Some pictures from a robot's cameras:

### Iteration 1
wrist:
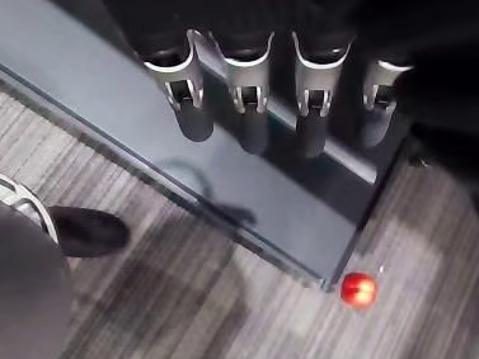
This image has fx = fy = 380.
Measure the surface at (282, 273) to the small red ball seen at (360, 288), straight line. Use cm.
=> The straight-line distance between the surface at (282, 273) and the small red ball seen at (360, 288) is 13.1cm.

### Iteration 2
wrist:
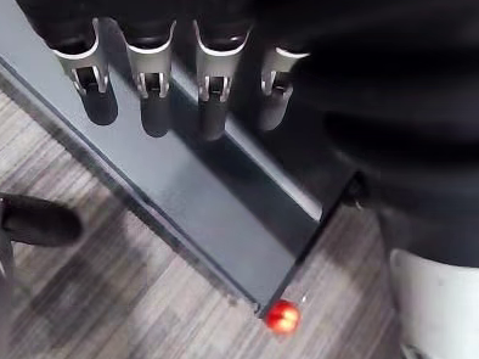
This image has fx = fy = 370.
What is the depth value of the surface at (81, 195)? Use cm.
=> The distance from the camera to the surface at (81, 195) is 55.6cm.
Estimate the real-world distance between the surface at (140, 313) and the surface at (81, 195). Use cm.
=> A string stretched from the surface at (140, 313) to the surface at (81, 195) would measure 21.1cm.
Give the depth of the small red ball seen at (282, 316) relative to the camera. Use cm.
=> The camera is separated from the small red ball seen at (282, 316) by 62.9cm.
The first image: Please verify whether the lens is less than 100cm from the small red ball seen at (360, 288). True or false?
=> True
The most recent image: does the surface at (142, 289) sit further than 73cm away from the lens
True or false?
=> False
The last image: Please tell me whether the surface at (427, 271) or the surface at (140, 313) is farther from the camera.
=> Of the surface at (427, 271) and the surface at (140, 313), the one farther from the camera is the surface at (140, 313).
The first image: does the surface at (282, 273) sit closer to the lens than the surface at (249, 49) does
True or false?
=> False
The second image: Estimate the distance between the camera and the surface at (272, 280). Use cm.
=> From where the picture was taken, the surface at (272, 280) is about 52.8cm away.
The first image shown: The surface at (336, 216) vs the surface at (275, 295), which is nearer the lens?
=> In the depth comparison of the surface at (336, 216) and the surface at (275, 295), the closer one is the surface at (336, 216).
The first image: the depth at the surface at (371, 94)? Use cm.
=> From where the picture was taken, the surface at (371, 94) is about 13.3cm away.
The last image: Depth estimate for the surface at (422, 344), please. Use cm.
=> Seen from the camera, the surface at (422, 344) lies at a depth of 11.2cm.
